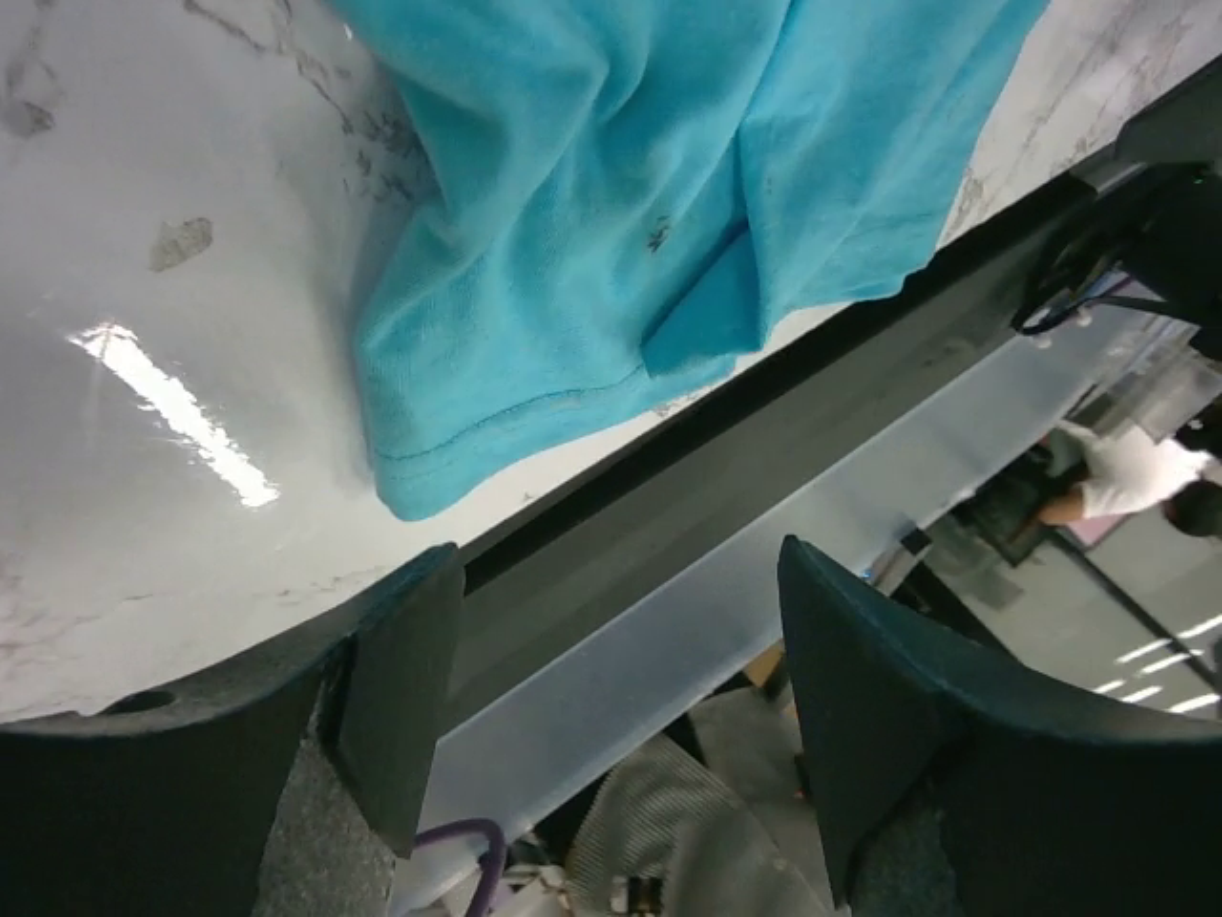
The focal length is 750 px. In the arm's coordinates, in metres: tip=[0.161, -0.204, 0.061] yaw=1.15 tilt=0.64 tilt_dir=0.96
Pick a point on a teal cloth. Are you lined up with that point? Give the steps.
Teal cloth: at (673, 172)
Going straight down, the gripper lands at: (485, 395)
Offset right in the picture: about 0.046 m
Offset up in the picture: about 0.044 m
Picture right, in the arm's axes = (cos(yaw), sin(yaw)) = (cos(1.15), sin(1.15)) = (0.408, 0.913)
Picture up, in the arm's axes = (-sin(yaw), cos(yaw)) = (-0.913, 0.408)
Move = offset right * picture right + offset up * picture up = 0.046 * (0.408, 0.913) + 0.044 * (-0.913, 0.408) = (-0.021, 0.060) m
New position = tip + move = (0.161, -0.204) + (-0.021, 0.060) = (0.140, -0.144) m
Distance to move = sqrt((-0.021)^2 + 0.060^2) = 0.064 m
Lined up (within 0.02 m)? 0.064 >= 0.02, so no
